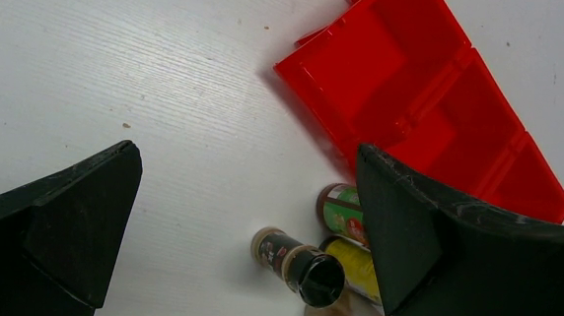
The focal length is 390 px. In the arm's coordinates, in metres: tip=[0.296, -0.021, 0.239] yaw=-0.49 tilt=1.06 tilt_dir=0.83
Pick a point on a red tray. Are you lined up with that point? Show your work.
Red tray: at (391, 77)
Where the gripper would land if it went straight down: (153, 152)
Gap right in the picture ≈ 0.266 m
Gap up in the picture ≈ 0.090 m
Picture right, in the arm's axes = (cos(yaw), sin(yaw)) = (cos(-0.49), sin(-0.49)) = (0.882, -0.471)
Picture up, in the arm's axes = (-sin(yaw), cos(yaw)) = (0.471, 0.882)
Move = gap right × picture right + gap up × picture up = 0.266 × (0.882, -0.471) + 0.090 × (0.471, 0.882) = (0.277, -0.046) m
Target = tip + move = (0.296, -0.021) + (0.277, -0.046) = (0.573, -0.067) m
Distance to move = √(0.277² + (-0.046)²) = 0.281 m
Lined up (within 0.02 m)? 0.281 ≥ 0.02, so no
